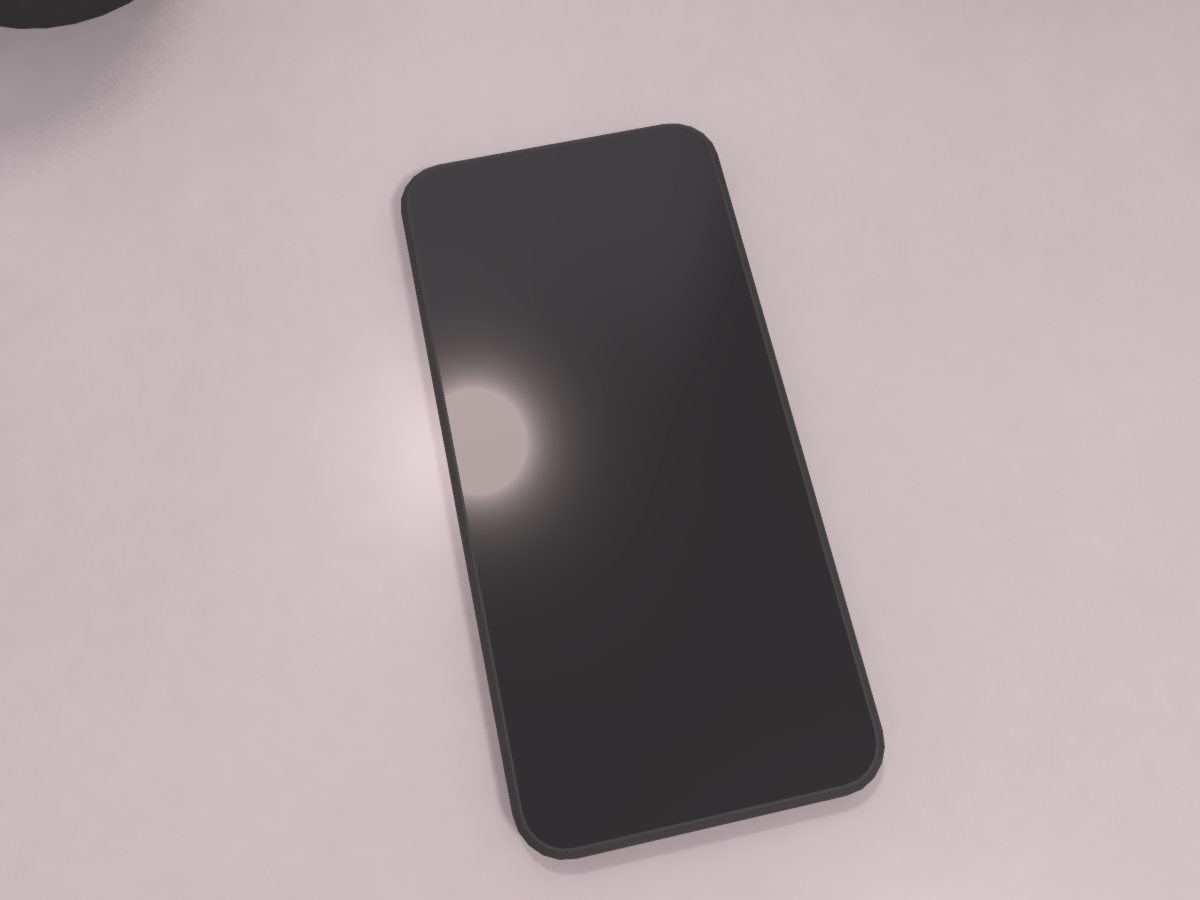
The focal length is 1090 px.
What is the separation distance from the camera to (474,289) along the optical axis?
22.9 cm

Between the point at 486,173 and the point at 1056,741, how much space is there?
164 mm

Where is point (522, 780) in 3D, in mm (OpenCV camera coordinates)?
(-14, 60, 200)

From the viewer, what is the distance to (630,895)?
20.2cm

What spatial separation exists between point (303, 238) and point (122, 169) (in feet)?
0.15

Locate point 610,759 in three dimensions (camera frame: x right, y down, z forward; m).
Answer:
(0.002, 0.057, 0.201)

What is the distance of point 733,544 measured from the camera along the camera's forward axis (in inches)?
8.41

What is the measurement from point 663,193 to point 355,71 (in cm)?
8.0

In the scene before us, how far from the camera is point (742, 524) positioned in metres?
0.21

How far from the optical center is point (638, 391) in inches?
8.77

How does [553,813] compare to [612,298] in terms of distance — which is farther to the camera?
[612,298]

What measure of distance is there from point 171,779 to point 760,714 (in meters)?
0.11

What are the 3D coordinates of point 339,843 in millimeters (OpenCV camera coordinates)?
(-48, 73, 204)

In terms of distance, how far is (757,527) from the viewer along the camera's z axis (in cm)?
21.5

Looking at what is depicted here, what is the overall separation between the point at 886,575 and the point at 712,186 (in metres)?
0.09

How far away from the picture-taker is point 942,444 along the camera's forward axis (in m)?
0.23

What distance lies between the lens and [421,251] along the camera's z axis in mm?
231

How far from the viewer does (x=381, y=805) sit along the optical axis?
206 millimetres

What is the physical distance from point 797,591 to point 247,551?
0.11 meters
